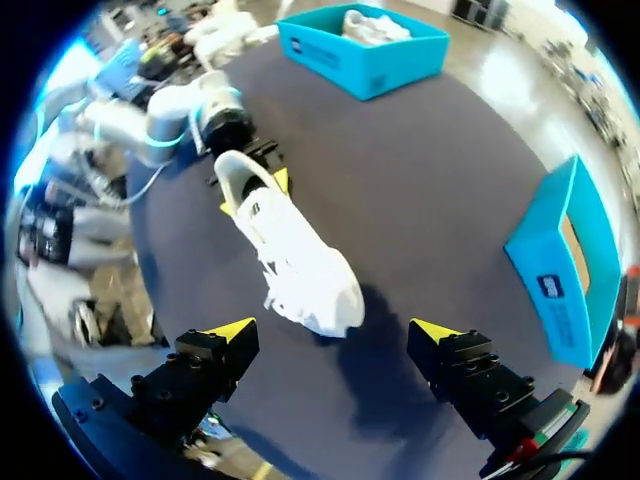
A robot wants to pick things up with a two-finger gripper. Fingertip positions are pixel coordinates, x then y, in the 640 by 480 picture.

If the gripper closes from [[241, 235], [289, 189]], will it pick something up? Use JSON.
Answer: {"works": true}

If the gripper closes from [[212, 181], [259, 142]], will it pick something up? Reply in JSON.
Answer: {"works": false, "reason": "slips"}

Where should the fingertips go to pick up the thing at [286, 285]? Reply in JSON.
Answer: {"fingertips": [[254, 251], [298, 202]]}

